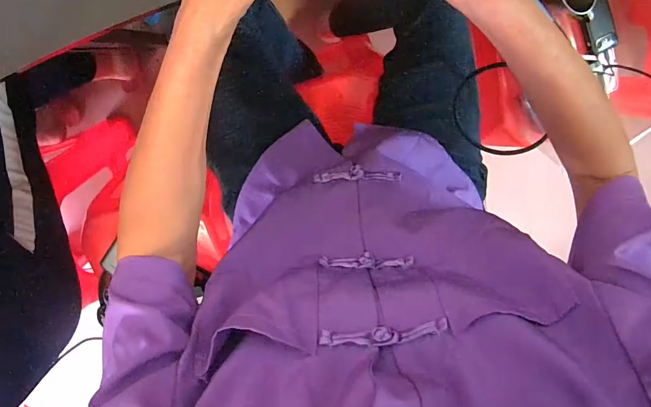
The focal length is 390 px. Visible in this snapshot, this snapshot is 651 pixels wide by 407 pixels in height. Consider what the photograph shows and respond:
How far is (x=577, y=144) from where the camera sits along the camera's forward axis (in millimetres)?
242

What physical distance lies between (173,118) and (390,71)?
14.41 inches

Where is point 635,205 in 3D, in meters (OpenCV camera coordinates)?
(0.221, 0.016, 0.213)

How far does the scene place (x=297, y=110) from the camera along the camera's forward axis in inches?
19.01

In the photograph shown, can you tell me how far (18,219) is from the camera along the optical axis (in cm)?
45.8

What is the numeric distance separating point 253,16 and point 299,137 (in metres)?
0.197

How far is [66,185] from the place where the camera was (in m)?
0.700

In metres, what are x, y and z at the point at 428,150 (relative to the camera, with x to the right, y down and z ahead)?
(0.119, -0.059, 0.437)

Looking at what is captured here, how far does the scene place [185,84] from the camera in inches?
8.13

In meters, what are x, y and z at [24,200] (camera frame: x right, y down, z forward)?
(-0.459, 0.023, 0.469)

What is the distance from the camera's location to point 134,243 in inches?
10.49

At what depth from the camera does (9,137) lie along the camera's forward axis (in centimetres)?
46.3

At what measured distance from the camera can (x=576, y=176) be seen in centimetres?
27.2

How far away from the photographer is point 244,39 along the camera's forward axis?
47.2 cm
